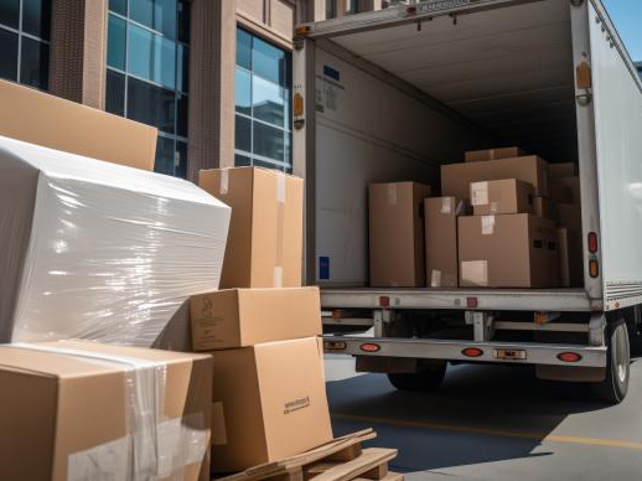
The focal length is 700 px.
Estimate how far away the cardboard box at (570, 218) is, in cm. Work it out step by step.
Edge pixels: (570, 203), (570, 229)
Real size ≈ 23.9 cm
Size in pixels = 229 - 203 = 26 px
Depth = focal length × real size / size in pixels = 700 × 23.9 / 26 = 643.5 cm
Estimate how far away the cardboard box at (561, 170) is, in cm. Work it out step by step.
Edge pixels: (548, 171), (576, 169)
Real size ≈ 27.1 cm
Size in pixels = √((576 - 548)² + (171 - 169)²) = 28 px
Depth = focal length × real size / size in pixels = 700 × 27.1 / 28 = 677.5 cm
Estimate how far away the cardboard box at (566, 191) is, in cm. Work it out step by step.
Edge pixels: (549, 189), (579, 189)
Real size ≈ 28.2 cm
Size in pixels = 579 - 549 = 30 px
Depth = focal length × real size / size in pixels = 700 × 28.2 / 30 = 658.0 cm
